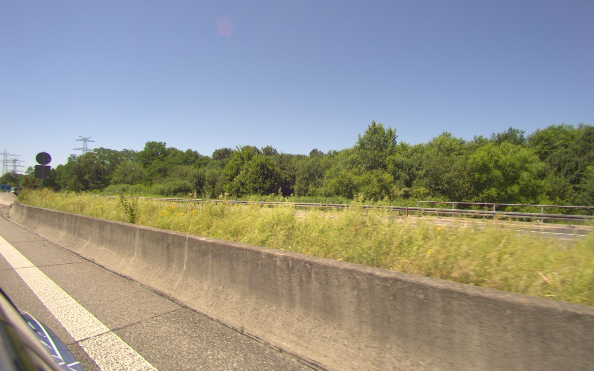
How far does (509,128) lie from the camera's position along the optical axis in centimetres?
5869

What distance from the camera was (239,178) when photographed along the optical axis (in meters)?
58.4

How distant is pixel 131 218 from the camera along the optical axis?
305 inches

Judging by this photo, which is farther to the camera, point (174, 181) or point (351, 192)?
point (174, 181)

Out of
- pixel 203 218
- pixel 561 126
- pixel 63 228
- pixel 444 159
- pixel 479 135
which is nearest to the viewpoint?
pixel 203 218

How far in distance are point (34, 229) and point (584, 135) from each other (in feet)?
214

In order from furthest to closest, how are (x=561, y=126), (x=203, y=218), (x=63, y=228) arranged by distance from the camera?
(x=561, y=126)
(x=63, y=228)
(x=203, y=218)

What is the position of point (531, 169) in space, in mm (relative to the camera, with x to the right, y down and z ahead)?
(26538, -1570, 34242)

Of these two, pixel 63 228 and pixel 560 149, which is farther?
pixel 560 149

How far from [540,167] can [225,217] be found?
127 ft

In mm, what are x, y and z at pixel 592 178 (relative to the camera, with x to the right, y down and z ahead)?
(41497, -817, 42623)

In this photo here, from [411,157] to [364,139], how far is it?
9.16 meters

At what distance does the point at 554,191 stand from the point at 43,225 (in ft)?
171

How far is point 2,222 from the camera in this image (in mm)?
14073

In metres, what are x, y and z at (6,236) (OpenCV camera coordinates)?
(-8.89, 1.59, 9.61)

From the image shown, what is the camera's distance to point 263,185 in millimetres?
57440

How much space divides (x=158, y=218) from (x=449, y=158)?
3642cm

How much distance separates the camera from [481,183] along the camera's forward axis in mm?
35319

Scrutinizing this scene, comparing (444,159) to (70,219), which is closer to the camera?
(70,219)

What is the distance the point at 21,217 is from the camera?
12.5 meters

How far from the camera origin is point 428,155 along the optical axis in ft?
128

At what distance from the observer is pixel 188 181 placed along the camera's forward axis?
77.0 meters

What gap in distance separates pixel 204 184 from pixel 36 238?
67.8 metres
